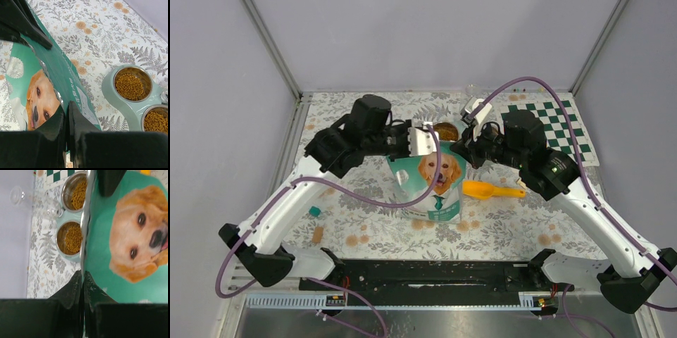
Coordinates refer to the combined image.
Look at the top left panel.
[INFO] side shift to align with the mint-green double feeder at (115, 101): 144 mm right
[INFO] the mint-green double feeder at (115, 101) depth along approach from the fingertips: 180 mm
